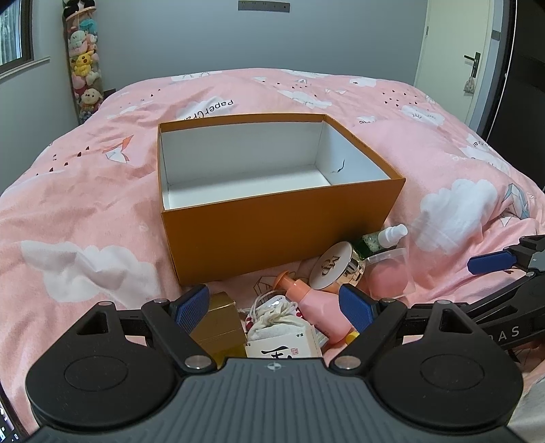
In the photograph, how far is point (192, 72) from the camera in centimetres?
174.3

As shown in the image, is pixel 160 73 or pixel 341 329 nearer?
pixel 341 329

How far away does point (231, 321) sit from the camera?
0.731 ft

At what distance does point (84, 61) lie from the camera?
122.0 cm

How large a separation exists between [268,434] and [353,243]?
289 millimetres

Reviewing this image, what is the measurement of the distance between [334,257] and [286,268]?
63 millimetres

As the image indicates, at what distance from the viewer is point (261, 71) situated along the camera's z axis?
112.5 centimetres

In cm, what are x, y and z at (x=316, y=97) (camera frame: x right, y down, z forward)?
(16.2, -47.8, 84.5)

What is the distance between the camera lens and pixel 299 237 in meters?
0.29

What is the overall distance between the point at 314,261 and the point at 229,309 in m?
0.15

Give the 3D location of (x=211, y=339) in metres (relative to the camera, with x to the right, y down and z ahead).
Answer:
(-0.058, 0.105, 0.215)

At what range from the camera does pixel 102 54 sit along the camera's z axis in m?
1.36

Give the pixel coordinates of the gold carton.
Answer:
(215,320)

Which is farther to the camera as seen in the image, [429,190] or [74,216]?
[429,190]

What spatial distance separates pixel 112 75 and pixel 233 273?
7.301 feet

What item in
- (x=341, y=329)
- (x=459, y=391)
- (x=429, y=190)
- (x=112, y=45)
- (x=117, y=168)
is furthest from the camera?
(x=112, y=45)

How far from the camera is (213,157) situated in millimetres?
411

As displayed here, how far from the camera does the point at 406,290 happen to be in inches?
11.69
